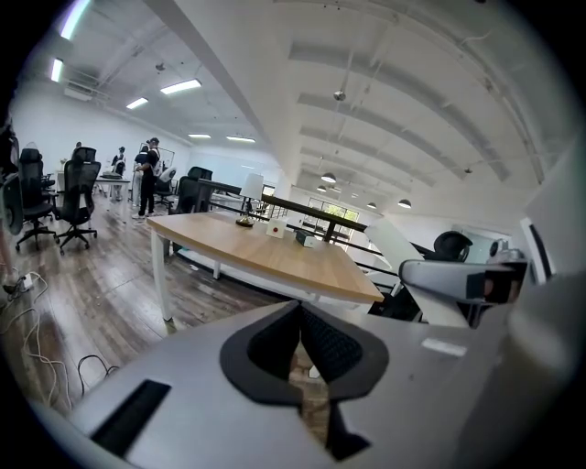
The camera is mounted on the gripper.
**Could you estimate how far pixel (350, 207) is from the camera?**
6.08 metres.

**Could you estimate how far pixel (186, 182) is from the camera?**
1.45 metres.

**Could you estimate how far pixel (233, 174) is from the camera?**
5.00 metres.

